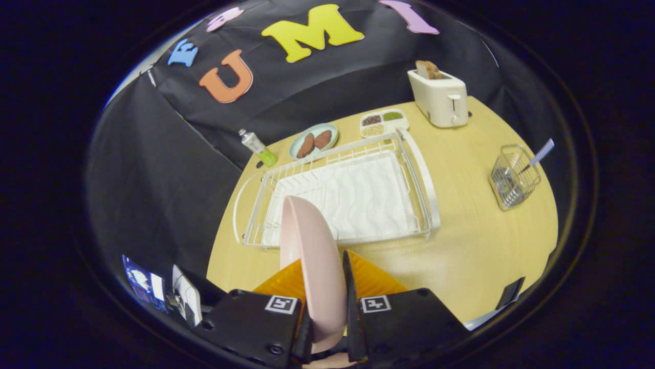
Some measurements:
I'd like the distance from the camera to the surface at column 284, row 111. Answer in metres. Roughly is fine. 0.68
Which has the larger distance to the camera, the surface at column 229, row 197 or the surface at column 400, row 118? surface at column 229, row 197
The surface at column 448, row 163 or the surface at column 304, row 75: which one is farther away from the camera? surface at column 304, row 75
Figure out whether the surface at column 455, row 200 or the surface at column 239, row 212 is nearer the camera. surface at column 455, row 200
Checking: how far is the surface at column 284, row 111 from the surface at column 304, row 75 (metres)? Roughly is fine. 0.23
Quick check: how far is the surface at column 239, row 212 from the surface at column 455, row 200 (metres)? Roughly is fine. 0.69
